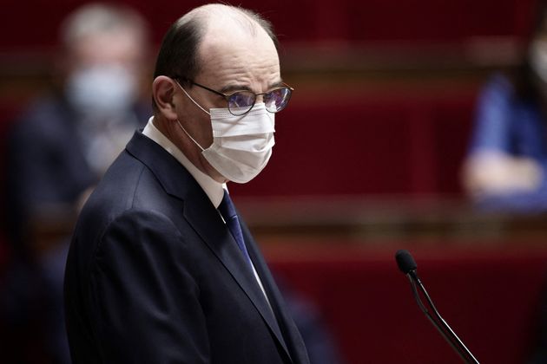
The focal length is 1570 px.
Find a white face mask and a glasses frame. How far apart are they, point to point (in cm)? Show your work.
White face mask: pixel (239, 141), depth ≈ 214.9 cm
Glasses frame: pixel (239, 91), depth ≈ 209.5 cm
Difference in the image plane ≈ 6.6 cm
Depth difference = 214.9 − 209.5 = 5.4 cm
Distance = √(difference in the image plane² + depth difference²) = √(6.6² + 5.4²) = 8.5 cm
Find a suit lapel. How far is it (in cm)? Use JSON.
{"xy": [204, 222], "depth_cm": 208.0}
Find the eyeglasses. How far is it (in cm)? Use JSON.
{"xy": [249, 98], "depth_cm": 211.5}
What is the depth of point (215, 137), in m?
2.123
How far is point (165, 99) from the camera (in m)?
2.136
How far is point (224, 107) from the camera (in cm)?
211.2
